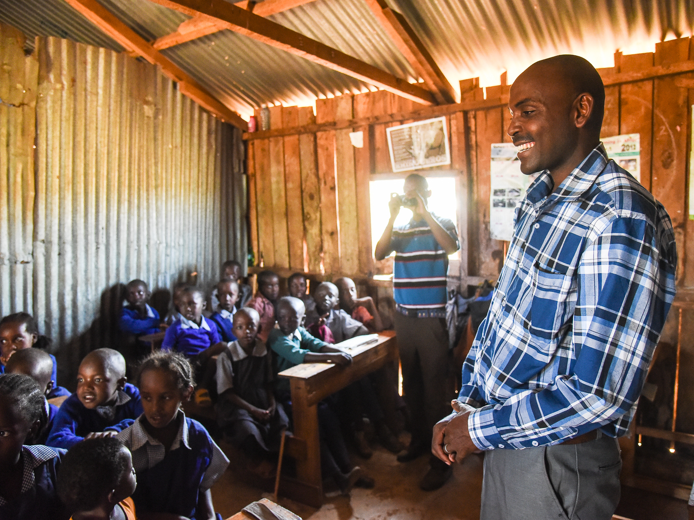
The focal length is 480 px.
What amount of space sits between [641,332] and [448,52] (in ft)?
12.9

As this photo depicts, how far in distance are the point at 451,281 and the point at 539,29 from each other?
2.36m

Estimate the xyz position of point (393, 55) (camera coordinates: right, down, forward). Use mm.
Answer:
(453, -1971, 4598)

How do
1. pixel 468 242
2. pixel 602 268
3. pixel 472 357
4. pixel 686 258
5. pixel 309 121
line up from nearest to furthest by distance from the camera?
pixel 602 268 < pixel 472 357 < pixel 686 258 < pixel 468 242 < pixel 309 121

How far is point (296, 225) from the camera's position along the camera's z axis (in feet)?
19.8

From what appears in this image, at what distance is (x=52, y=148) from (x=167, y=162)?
1276mm

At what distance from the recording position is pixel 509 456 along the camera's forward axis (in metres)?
1.32

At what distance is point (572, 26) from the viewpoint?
12.1 ft

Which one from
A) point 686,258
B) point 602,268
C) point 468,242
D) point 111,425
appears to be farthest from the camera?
point 468,242

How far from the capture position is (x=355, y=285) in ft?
18.2

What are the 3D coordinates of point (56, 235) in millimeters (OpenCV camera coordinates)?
(-2875, -239, 4826)

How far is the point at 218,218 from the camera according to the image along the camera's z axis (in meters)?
6.46

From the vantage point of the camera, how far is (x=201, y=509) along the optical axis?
224cm

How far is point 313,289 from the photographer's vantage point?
5.96m

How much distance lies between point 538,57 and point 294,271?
11.7 feet

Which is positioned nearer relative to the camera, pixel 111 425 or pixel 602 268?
pixel 602 268

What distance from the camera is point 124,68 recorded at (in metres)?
5.31

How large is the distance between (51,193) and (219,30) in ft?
7.61

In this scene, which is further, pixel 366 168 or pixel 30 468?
pixel 366 168

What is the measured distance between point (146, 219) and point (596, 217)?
212 inches

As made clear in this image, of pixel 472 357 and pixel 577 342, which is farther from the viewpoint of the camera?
pixel 472 357

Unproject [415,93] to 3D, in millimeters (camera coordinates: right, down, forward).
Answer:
(652, -1580, 4510)

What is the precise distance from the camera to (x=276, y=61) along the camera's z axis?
17.0ft
